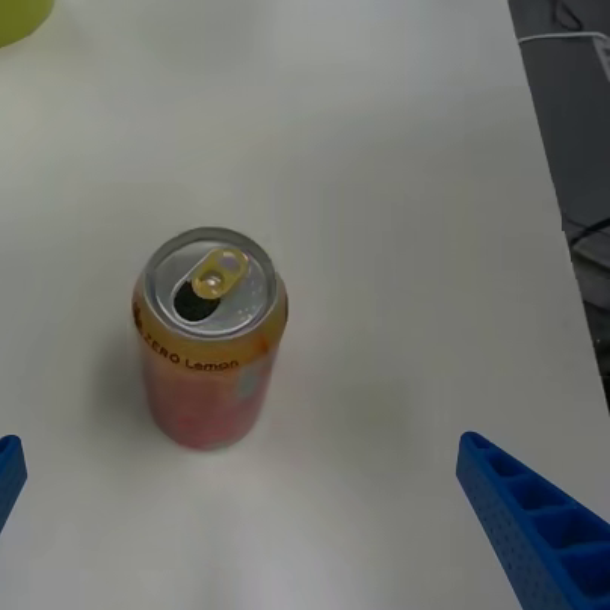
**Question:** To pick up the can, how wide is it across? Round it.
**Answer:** 6 cm

